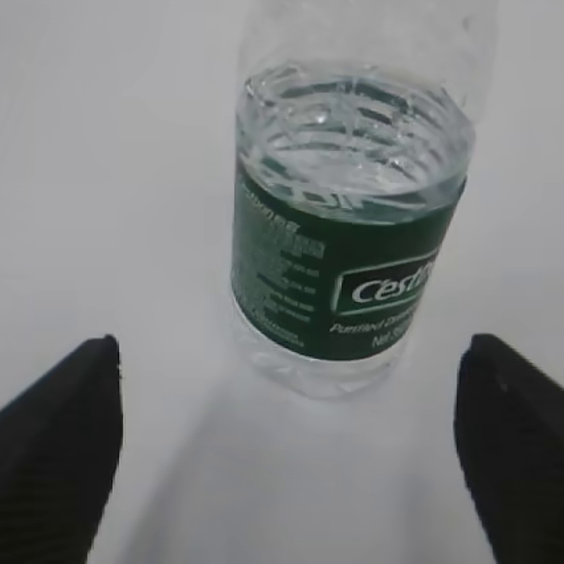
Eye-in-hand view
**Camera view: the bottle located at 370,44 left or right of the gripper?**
right

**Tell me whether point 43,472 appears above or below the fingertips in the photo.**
below

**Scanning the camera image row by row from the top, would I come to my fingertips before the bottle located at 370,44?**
no

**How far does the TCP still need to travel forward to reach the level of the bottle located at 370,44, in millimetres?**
283

